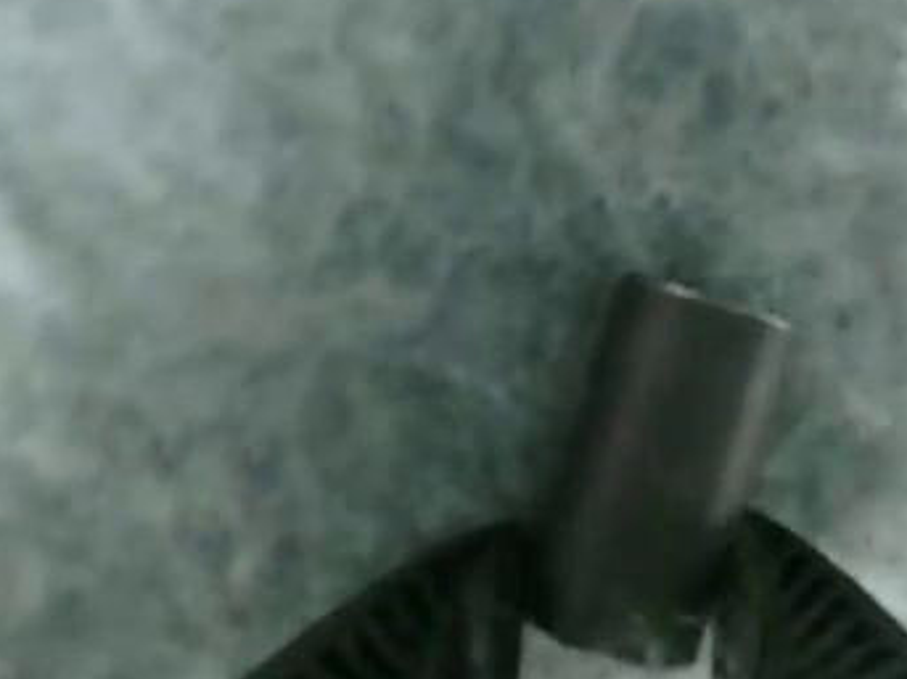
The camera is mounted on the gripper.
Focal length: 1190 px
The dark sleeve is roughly 0.016 m across.
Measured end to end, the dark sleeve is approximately 0.034 m.
